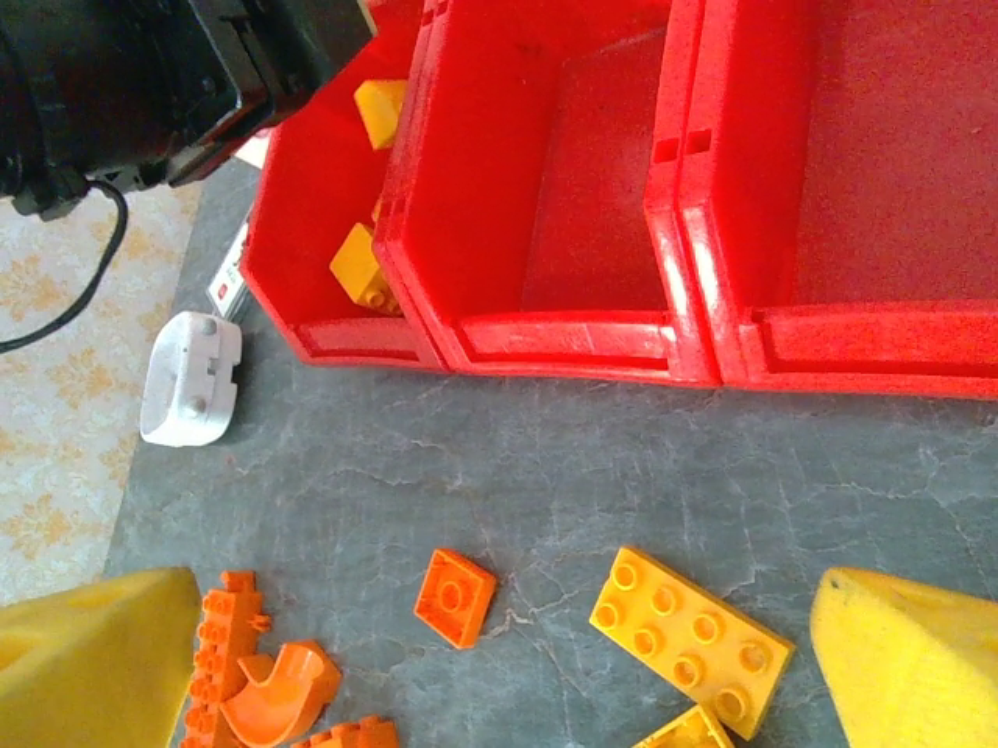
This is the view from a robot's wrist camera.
To drag a cursor across this photo from the yellow lego at (725, 661) to the smaller yellow brick at (379, 100), which way would you move the mouse, right or left?

left

If I put my fingers on the right side of the smaller yellow brick at (379, 100), from the camera's view, are they between the smaller yellow brick at (379, 100) and the yellow lego at (725, 661)?

yes

In a Cartesian frame with y pointing up over the image, would subtracting the y of the smaller yellow brick at (379, 100) from the y of the yellow lego at (725, 661) give a negative or positive number?

negative

